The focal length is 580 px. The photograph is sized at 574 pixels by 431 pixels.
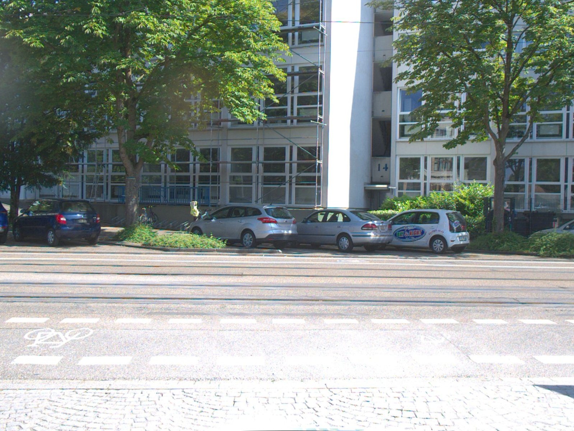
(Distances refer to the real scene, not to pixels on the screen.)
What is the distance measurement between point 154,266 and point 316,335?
296 inches

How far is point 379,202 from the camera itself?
34.7 metres

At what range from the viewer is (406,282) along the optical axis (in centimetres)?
1173

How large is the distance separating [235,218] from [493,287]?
411 inches

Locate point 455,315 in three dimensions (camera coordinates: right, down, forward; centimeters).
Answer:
(247, 140, 849)

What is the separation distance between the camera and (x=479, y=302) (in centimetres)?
963

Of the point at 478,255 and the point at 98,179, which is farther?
the point at 98,179

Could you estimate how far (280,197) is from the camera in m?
28.8

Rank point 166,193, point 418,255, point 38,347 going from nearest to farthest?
1. point 38,347
2. point 418,255
3. point 166,193

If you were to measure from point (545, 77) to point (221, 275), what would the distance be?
537 inches

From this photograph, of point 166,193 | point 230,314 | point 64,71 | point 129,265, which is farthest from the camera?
point 166,193

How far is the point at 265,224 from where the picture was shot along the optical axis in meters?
19.0

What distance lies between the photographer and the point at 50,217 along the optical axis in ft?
61.4

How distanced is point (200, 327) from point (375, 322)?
2411mm

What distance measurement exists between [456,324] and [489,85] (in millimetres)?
14569

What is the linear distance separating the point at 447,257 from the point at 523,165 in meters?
16.8

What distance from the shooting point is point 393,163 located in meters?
33.5

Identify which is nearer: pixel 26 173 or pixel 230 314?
pixel 230 314

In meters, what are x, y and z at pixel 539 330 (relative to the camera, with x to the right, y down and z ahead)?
(3.32, 1.45, 7.64)

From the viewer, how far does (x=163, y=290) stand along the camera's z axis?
33.3ft

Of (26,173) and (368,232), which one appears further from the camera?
(26,173)

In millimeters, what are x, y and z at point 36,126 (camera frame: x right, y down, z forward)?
(-9938, -3349, 22977)

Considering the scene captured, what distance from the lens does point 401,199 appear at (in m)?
30.9
